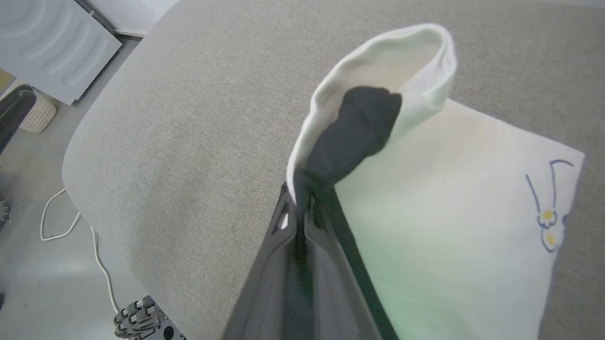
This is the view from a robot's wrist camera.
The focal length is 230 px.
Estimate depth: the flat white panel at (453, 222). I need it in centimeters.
It's roughly 16.5 cm from the lens.

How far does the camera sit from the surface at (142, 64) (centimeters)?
About 38.0 cm from the camera.

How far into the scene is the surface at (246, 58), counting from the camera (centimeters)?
30.0 cm.

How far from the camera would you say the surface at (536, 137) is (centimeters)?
I'd estimate 16.6 cm.

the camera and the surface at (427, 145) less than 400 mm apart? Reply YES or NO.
YES

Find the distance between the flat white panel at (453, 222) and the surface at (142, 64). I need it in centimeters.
About 47.8 cm, straight-line.

